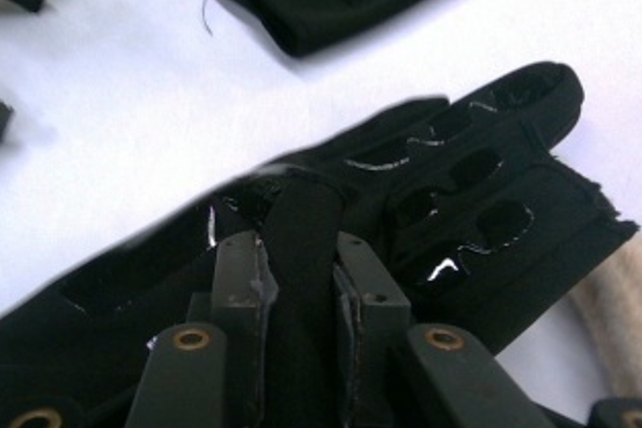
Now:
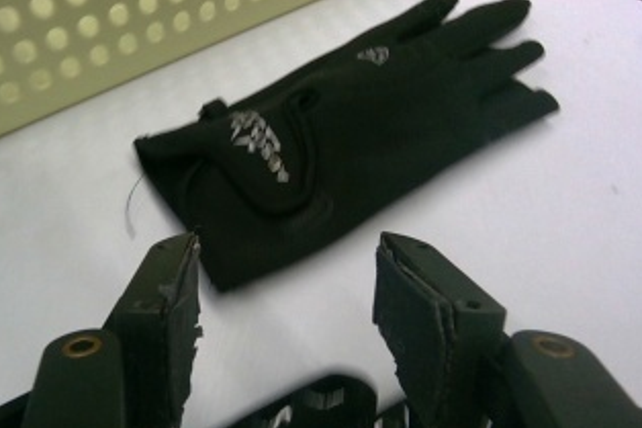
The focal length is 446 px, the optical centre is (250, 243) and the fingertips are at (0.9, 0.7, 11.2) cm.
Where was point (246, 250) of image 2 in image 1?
[319, 18]
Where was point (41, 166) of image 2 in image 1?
out of view
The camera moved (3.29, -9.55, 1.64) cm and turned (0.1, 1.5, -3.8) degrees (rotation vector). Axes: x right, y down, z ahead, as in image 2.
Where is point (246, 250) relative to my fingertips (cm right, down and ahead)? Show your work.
Same point in image 1: (319, 18)
Lens distortion: small
Corrected for the turn = (319, 18) rotated by (-0.1, -1.5, 3.8) degrees = (322, 25)
Parallax in y = 25 - 250 = -225 px
Pixels from centre = 25 - 243 = -218 px
Depth = (focal length * move down - pixels from centre * move ahead) / parallax = (446 * (-9.55) - (-218) * 1.64) / (-225) = (-4259.3 - (-357.52)) / (-225) = -3901.78 / (-225) = 17.3 cm
Right of the camera = (x - centre x) * depth / focal length = (246 - 250) * 17.3 / 446 = -0.2 cm
Down from the camera = (y - centre y) * depth / focal length = (250 - 243) * 17.3 / 446 = 0.3 cm
From the fingertips = (right, down, depth) - fingertips = (-0.2, 0.3, 17.3) - (0.9, 0.7, 11.2) = (-1.1, -0.4, 6.1) cm
Is that point where the fingertips would close? no
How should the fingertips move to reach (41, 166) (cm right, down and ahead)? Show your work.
Same point in image 1: out of view, so can't triangulate
Depth by eye: about 21.1 cm
Right of the camera = (x - centre x) * depth / focal length = (41 - 250) * 21.1 / 446 = -9.9 cm
Down from the camera = (y - centre y) * depth / focal length = (166 - 243) * 21.1 / 446 = -3.6 cm
From the fingertips = (right, down, depth) - fingertips = (-9.9, -3.6, 21.1) - (0.9, 0.7, 11.2) = (-10.8, -4.3, 9.9) cm
Is that point where the fingertips would close? no
